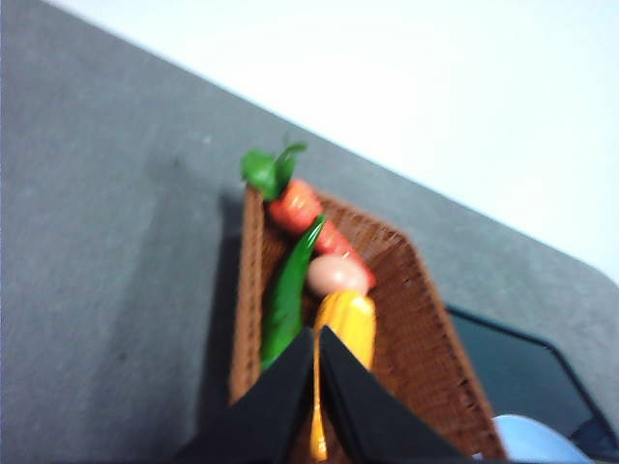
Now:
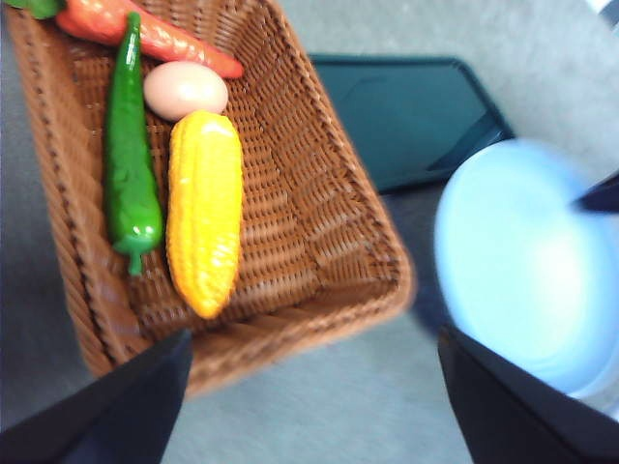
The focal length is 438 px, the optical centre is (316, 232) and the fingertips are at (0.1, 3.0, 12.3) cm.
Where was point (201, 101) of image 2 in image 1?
[349, 286]
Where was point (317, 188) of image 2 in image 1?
[429, 392]
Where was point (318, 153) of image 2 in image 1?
[434, 359]
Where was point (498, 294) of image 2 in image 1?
out of view
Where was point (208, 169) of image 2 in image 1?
[351, 328]
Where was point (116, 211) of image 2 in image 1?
[272, 337]
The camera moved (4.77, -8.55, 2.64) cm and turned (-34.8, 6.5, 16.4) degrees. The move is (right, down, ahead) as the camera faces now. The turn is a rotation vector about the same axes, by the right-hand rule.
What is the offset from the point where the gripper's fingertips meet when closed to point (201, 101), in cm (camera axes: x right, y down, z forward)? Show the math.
Match in image 1: (349, 286)
Lens distortion: small
Corrected for the turn = (349, 286) rotated by (34.8, -6.5, -16.4) degrees = (273, 0)
Disparity in y = 0 − 101 = -101 px
Pixels from centre = 0 − 232 = -232 px
Depth = (focal length × move down − pixels from centre × move ahead) / disparity = (438 × (-8.55) − (-232) × 2.64) / (-101) = (-3744.9 − (-612.48)) / (-101) = -3132.42 / (-101) = 31.0 cm
Right of the camera = (x − centre x) × depth / focal length = (201 − 316) × 31.0 / 438 = -8.1 cm
Down from the camera = (y − centre y) × depth / focal length = (101 − 232) × 31.0 / 438 = -9.3 cm
Offset = (right, down, depth) − fingertips = (-8.1, -9.3, 31.0) − (0.1, 3.0, 12.3) = (-8.2, -12.3, 18.7) cm
Between the fingers? no
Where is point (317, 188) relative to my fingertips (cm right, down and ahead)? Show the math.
Match in image 1: (429, 392)
Lens distortion: small
Corrected for the turn = (429, 392) rotated by (34.8, -6.5, -16.4) degrees = (376, 89)
Disparity in y = 89 − 188 = -99 px
Pixels from centre = 89 − 232 = -143 px
Depth = (focal length × move down − pixels from centre × move ahead) / disparity = (438 × (-8.55) − (-143) × 2.64) / (-99) = (-3744.9 − (-377.52)) / (-99) = -3367.38 / (-99) = 34.0 cm
Right of the camera = (x − centre x) × depth / focal length = (317 − 316) × 34.0 / 438 = 0.1 cm
Down from the camera = (y − centre y) × depth / focal length = (188 − 232) × 34.0 / 438 = -3.4 cm
Offset = (right, down, depth) − fingertips = (0.1, -3.4, 34.0) − (0.1, 3.0, 12.3) = (0.0, -6.4, 21.7) cm
Between the fingers? no
